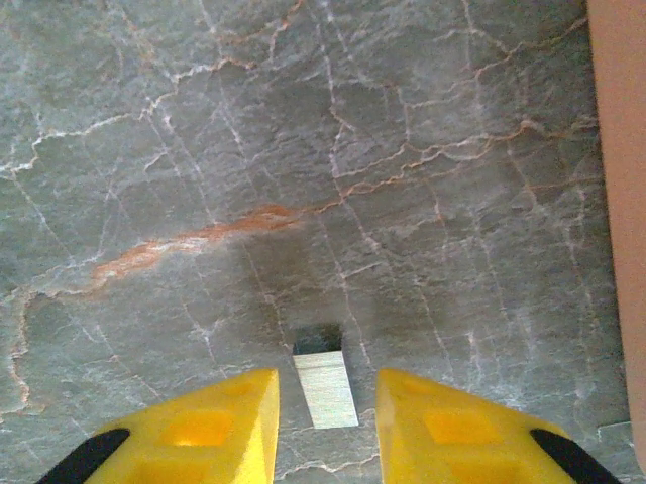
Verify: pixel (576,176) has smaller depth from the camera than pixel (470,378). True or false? True
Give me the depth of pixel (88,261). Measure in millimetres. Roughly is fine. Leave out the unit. 94
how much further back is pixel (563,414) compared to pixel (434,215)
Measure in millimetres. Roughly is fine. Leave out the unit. 24
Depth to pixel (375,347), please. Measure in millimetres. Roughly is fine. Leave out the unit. 100
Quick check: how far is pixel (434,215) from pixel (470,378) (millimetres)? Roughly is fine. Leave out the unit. 49
